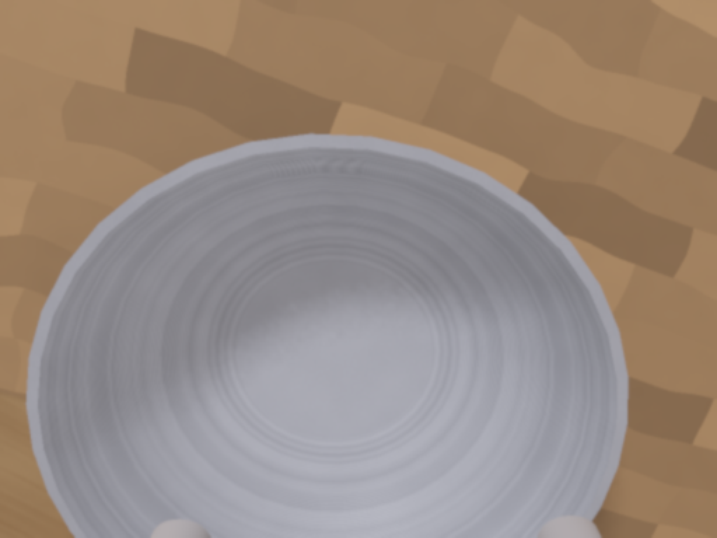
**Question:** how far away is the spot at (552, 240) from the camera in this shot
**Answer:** 153 mm.

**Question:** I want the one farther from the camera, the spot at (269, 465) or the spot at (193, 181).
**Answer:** The spot at (269, 465).

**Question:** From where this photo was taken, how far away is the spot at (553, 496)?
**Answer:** 191 mm.

